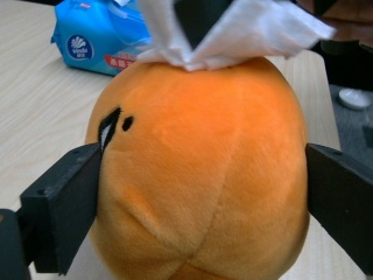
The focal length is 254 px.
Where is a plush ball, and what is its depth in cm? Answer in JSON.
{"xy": [206, 170], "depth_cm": 6.9}
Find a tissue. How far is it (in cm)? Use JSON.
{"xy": [236, 29], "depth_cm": 8.9}
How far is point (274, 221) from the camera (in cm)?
7.3
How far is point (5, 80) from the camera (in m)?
0.28
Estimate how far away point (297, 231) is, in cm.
8.1
